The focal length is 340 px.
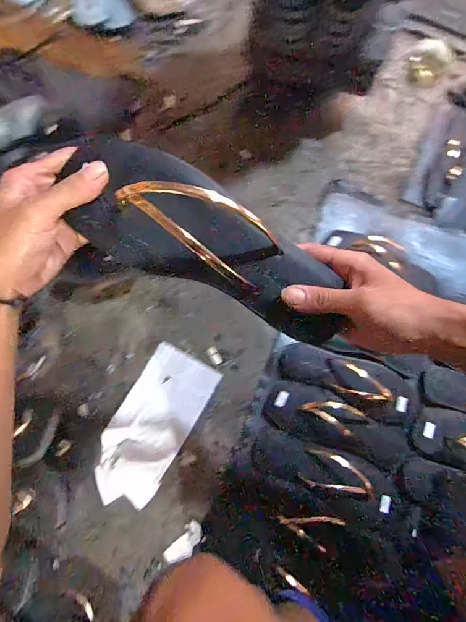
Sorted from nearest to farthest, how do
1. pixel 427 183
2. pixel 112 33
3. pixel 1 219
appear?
pixel 1 219 < pixel 427 183 < pixel 112 33

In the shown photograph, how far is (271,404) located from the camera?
60.8 cm

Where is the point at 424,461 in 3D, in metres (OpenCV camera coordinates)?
(0.319, 0.251, 0.574)

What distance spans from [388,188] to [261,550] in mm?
729

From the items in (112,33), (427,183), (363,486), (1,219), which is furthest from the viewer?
(112,33)

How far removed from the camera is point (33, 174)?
0.27 metres

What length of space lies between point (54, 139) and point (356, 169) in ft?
2.03

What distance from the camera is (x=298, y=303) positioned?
0.27 meters

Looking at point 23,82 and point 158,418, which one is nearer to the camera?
point 158,418

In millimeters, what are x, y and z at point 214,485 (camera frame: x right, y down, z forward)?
(-30, 289, 570)

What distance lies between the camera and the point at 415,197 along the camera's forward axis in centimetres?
74.2

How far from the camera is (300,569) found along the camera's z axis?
511 mm

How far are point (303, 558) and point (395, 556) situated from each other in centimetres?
13.9

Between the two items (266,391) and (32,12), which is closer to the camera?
(266,391)

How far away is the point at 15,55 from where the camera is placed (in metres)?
0.77

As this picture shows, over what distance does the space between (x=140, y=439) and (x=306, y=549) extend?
0.31 m

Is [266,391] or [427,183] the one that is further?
[427,183]

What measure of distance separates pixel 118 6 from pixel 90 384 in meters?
0.87

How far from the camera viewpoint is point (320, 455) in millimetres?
575

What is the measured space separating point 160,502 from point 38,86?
0.89m

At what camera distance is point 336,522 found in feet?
1.76

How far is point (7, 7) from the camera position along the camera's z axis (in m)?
0.77

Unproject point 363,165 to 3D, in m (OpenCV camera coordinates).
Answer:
(0.283, -0.317, 0.749)
